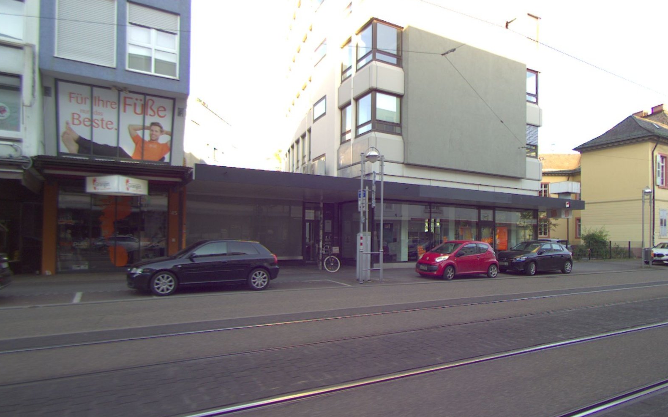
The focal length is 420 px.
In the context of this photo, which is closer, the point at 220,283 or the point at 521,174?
the point at 220,283

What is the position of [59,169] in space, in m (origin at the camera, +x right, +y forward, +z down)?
(-8.07, 12.77, -1.09)

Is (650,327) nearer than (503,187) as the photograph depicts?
Yes

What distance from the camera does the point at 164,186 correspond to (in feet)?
55.5

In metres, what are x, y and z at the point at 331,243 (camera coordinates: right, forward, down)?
(-0.08, 17.83, 1.45)

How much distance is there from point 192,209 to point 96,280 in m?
5.50

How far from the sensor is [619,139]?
32054 mm

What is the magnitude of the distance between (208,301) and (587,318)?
24.7 ft

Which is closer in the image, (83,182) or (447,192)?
(83,182)

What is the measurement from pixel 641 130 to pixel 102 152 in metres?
34.8

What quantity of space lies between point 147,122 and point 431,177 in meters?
13.0

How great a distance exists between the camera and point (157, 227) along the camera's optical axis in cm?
1730

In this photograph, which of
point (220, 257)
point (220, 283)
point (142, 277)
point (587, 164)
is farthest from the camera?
point (587, 164)

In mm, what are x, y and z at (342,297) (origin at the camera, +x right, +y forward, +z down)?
(194, 9945, 2067)

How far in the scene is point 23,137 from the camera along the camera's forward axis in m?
13.1

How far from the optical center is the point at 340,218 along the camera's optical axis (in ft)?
73.5

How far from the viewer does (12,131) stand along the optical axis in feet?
44.1

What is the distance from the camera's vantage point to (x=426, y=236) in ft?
67.9

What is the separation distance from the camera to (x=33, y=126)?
43.6 feet

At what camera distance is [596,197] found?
33690 millimetres

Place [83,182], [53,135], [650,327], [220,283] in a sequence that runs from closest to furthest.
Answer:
1. [650,327]
2. [220,283]
3. [53,135]
4. [83,182]

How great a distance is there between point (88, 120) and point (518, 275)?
16.8 metres

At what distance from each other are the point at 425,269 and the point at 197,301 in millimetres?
9009
